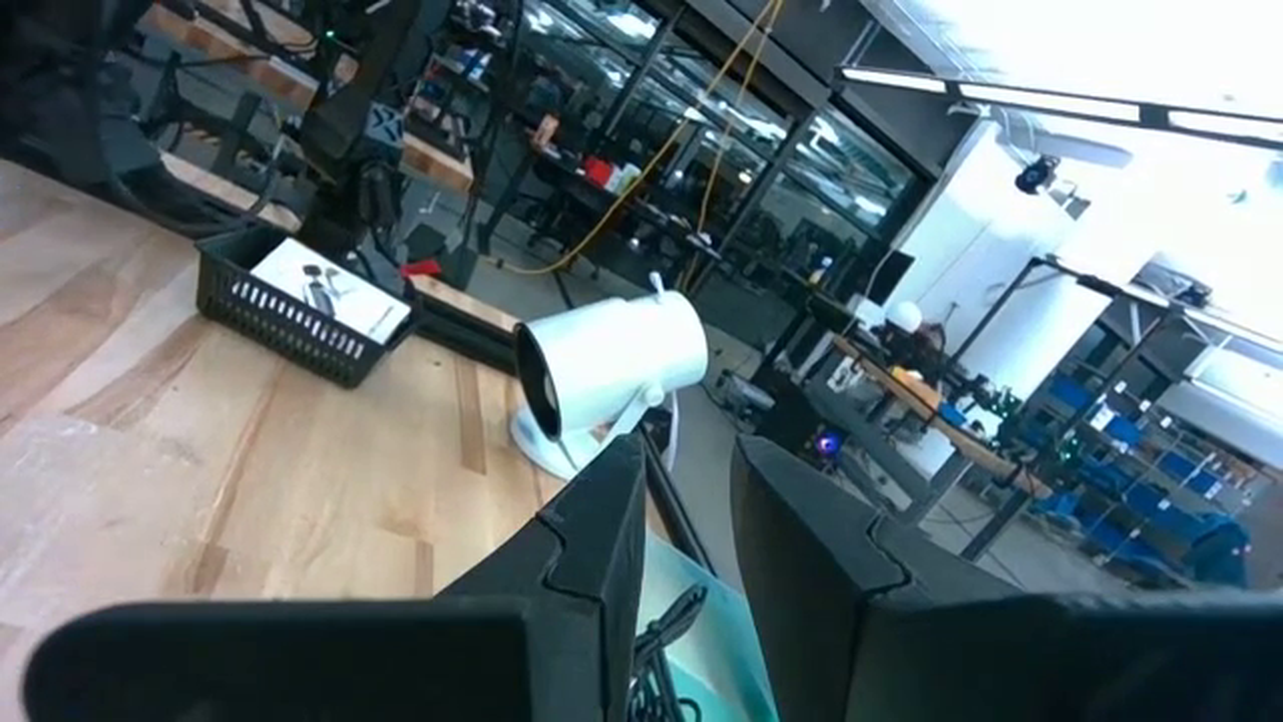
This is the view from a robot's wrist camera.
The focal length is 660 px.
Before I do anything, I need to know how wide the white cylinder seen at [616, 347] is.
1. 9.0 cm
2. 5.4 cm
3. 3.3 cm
1
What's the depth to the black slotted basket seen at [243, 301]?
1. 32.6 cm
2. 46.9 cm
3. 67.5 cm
2
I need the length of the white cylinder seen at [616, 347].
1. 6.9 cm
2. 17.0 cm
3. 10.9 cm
2
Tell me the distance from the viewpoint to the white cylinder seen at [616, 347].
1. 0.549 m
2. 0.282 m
1
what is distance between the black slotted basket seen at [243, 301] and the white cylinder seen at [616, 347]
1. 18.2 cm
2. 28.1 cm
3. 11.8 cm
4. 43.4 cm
2
